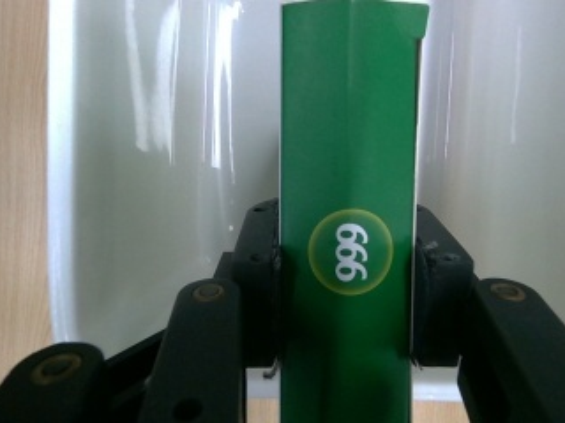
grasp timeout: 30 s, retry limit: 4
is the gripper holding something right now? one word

Yes

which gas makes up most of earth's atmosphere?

Nitrogen makes up most of Earth's atmosphere.

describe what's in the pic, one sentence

A black gripper holds a green box marked 999 over a glossy white tray on a wood-look surface.

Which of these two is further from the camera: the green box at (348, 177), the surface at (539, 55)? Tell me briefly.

Probably the surface at (539, 55).

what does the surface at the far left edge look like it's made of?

It looks like light wood or a wood-effect laminate.

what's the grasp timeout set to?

The grasp timeout is set to 30 s.

